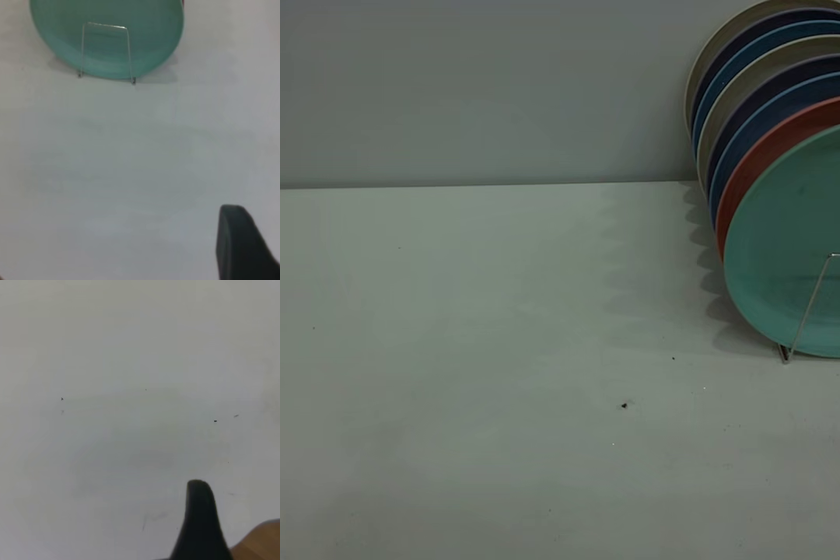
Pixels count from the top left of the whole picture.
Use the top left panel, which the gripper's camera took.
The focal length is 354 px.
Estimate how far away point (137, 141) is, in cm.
49.6
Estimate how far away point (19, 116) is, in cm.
50.8
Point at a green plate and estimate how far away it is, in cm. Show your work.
Pixel: (60, 24)
Opposite edges: (45, 42), (178, 42)
Size in the image = 178 - 45 = 133 px
Actual size ~ 19.9 cm
Depth = focal length * actual size / size in the image = 354 * 19.9 / 133 = 53.0 cm
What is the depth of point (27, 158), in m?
0.475
